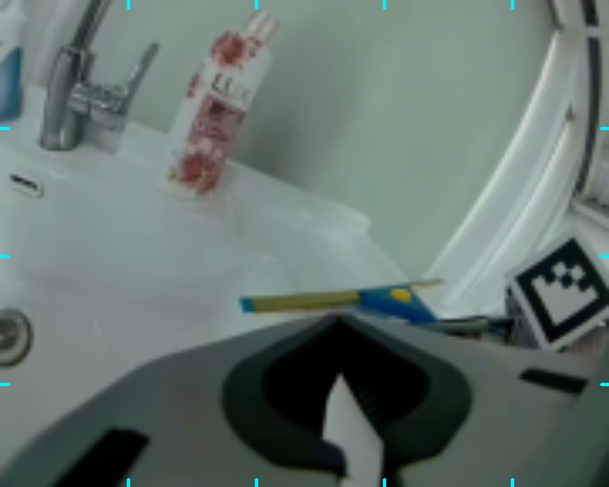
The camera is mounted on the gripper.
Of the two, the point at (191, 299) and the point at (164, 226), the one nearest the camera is the point at (191, 299).
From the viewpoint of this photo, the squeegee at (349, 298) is 21.6 centimetres away.
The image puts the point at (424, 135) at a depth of 48.7 centimetres.
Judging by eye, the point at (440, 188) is 63.3 centimetres from the camera.
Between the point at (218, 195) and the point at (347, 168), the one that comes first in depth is the point at (218, 195).
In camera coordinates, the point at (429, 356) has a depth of 6.1 centimetres.
